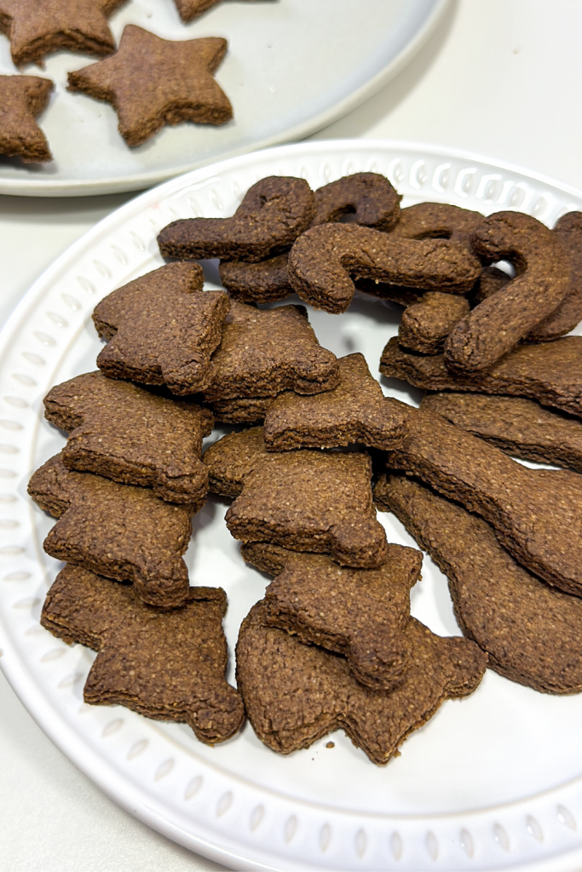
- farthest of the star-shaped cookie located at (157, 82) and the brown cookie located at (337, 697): The star-shaped cookie
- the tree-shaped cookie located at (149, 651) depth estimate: 10 inches
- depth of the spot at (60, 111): 16 inches
